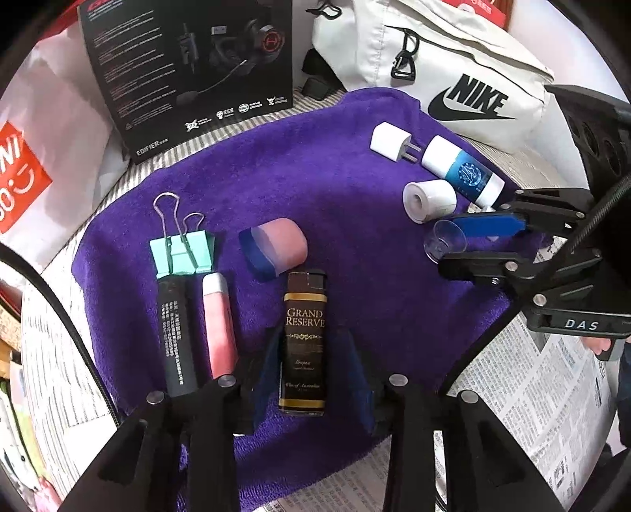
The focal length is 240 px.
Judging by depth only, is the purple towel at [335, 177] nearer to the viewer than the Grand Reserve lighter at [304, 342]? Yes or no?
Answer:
No.
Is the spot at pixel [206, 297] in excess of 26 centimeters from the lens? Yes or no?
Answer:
No.
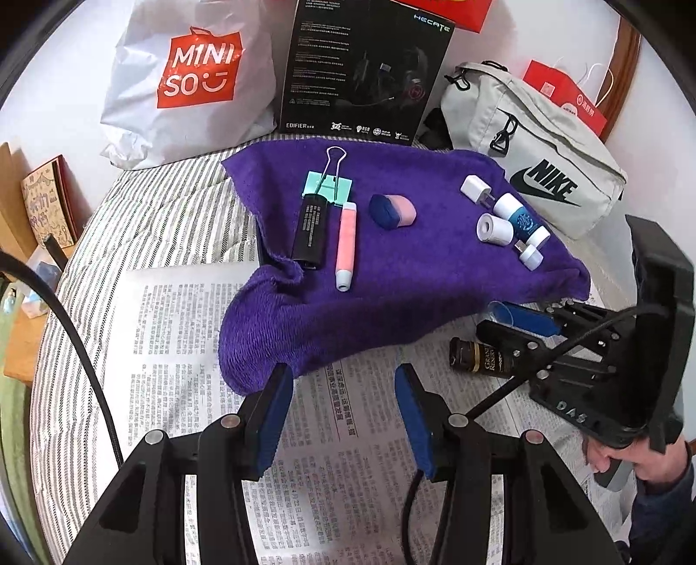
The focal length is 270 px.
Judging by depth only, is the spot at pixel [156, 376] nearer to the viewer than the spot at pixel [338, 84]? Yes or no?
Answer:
Yes.
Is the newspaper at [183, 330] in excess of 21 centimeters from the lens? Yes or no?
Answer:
No.
